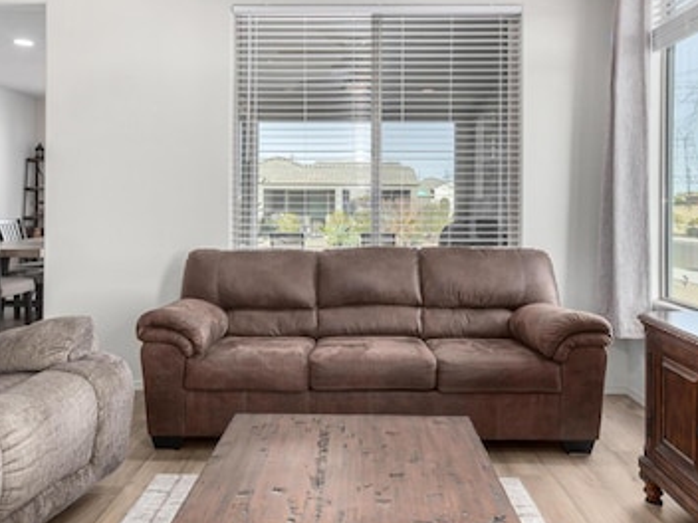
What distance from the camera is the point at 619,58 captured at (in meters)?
3.54

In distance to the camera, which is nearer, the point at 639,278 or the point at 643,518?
the point at 643,518

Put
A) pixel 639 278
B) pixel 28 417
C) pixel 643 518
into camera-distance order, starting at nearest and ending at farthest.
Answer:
pixel 28 417 < pixel 643 518 < pixel 639 278

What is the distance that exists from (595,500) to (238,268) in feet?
6.81

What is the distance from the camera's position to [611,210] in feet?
12.1

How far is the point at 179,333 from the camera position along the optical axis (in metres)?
3.04

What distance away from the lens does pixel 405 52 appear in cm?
400

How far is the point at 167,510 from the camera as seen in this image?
2470 mm

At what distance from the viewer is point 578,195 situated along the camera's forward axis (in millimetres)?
3935

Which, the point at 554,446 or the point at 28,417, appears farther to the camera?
the point at 554,446

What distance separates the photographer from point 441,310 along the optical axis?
11.9 ft

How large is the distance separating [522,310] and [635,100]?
4.46 feet

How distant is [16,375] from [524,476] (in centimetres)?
210

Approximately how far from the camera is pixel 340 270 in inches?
144

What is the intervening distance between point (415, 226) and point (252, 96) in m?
1.32

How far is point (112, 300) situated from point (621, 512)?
2.97 m

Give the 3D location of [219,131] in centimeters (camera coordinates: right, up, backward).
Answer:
(-80, 80, -391)

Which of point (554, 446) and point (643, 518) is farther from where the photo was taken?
point (554, 446)

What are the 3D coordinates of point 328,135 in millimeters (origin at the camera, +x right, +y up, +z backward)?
(-134, 807, -4050)

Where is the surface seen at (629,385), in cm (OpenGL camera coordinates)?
(170, -74, -401)

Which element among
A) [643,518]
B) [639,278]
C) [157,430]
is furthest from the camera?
[639,278]

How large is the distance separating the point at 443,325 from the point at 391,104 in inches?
57.1

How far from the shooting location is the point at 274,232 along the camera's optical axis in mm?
4095
